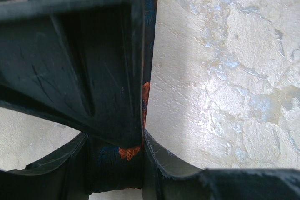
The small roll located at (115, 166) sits 3.9 centimeters from the gripper's fingertips.
